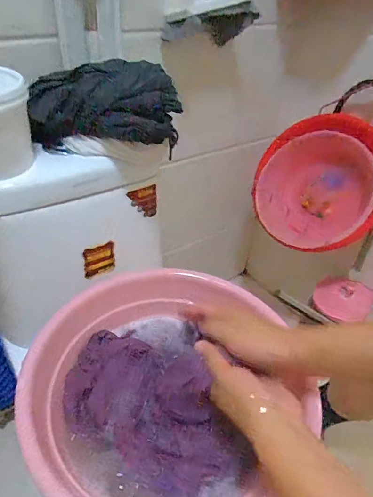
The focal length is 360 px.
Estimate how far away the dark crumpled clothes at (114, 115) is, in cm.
57.7
